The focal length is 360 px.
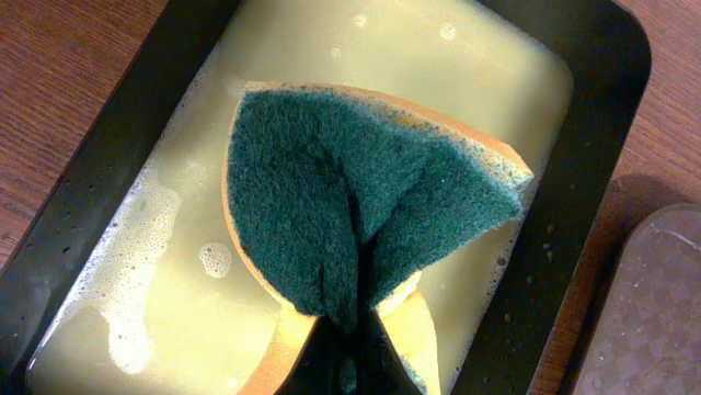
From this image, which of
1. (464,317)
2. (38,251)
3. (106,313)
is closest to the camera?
(38,251)

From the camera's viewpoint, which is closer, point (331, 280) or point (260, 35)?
point (331, 280)

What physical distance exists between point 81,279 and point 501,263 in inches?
7.62

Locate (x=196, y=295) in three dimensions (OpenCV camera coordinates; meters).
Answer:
(-0.068, 0.043, 0.156)

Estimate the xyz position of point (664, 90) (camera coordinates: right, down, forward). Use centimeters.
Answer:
(19.6, -6.8, 22.0)

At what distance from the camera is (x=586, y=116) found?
0.594 ft

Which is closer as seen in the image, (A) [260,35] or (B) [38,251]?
(B) [38,251]

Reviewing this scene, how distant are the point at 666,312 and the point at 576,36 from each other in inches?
6.62

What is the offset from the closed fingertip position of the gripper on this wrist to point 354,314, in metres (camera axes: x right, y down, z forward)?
(0.002, -0.007, -0.013)

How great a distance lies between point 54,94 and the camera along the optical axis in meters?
0.152

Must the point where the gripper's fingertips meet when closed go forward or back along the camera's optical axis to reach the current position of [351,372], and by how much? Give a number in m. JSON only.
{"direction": "back", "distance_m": 0.033}

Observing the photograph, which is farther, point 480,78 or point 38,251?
point 480,78

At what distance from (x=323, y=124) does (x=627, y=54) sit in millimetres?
169

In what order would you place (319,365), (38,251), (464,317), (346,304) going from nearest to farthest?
(319,365)
(346,304)
(38,251)
(464,317)

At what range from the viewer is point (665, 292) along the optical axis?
209mm

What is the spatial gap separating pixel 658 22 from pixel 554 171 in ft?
0.450

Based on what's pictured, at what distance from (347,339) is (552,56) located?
0.650 ft

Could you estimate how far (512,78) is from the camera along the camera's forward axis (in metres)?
0.192

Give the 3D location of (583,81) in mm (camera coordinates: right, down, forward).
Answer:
(125, -63, 191)

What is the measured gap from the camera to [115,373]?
0.485ft

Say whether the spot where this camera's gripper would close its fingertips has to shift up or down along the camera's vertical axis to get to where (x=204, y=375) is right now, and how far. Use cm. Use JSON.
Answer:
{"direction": "down", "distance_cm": 4.4}

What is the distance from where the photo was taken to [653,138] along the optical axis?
216 millimetres

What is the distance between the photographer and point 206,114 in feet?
0.529

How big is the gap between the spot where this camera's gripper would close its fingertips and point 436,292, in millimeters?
94

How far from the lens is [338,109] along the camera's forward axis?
0.284 feet

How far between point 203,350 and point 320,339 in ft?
0.352

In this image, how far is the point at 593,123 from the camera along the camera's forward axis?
175 millimetres
